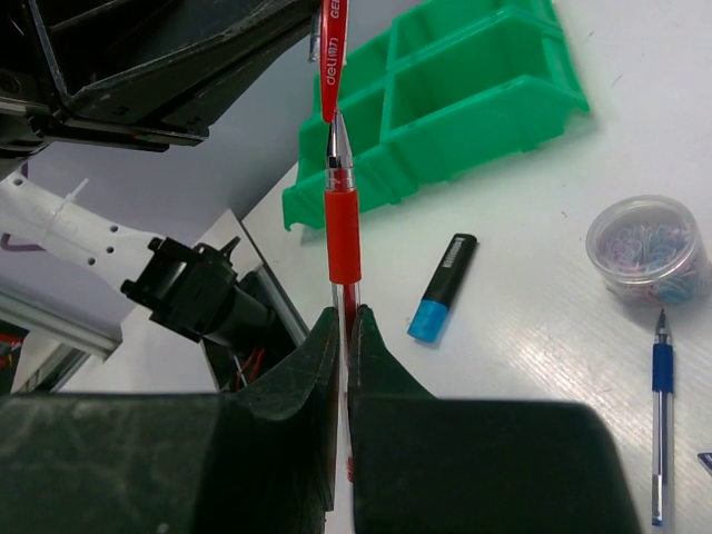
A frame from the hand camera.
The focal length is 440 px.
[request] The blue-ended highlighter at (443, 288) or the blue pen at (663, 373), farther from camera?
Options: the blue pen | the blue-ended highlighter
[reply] the blue-ended highlighter
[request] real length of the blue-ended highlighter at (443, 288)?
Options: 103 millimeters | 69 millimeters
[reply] 103 millimeters
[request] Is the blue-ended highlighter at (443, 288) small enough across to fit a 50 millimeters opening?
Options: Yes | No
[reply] Yes
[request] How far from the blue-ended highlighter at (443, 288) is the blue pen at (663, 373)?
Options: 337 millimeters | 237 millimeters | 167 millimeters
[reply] 167 millimeters
